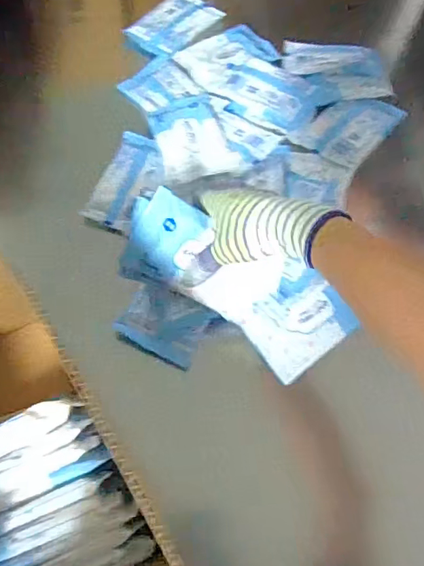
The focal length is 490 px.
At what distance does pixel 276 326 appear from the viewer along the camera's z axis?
1.704 ft

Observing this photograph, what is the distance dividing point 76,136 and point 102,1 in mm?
234

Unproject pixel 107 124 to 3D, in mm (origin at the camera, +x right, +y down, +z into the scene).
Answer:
(-199, -302, 926)

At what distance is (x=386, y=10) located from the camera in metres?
1.082

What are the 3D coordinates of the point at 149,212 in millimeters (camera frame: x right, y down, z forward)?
(-57, -65, 446)

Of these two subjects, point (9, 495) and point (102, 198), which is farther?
point (102, 198)

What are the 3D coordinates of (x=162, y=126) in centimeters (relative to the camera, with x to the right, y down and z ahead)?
(-6.2, -19.8, 61.6)

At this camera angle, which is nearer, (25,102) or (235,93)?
(235,93)

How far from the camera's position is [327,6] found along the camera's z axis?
3.617 feet

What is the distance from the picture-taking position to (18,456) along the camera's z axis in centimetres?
36.9

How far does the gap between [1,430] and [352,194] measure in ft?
2.635

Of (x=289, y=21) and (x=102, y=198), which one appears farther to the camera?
(x=289, y=21)

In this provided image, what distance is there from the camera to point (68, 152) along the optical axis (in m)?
0.917

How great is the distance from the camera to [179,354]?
509 mm

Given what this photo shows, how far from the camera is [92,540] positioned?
0.354 meters

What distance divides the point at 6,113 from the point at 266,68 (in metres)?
0.455

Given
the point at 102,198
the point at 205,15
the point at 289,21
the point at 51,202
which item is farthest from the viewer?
the point at 289,21

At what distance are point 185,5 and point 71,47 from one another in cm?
22.2

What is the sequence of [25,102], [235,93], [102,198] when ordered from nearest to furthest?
[102,198], [235,93], [25,102]

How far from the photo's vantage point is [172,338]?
509mm

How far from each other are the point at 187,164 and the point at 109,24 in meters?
0.439

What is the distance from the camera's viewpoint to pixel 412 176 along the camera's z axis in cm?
88.7

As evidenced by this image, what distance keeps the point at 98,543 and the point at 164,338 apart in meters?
0.202
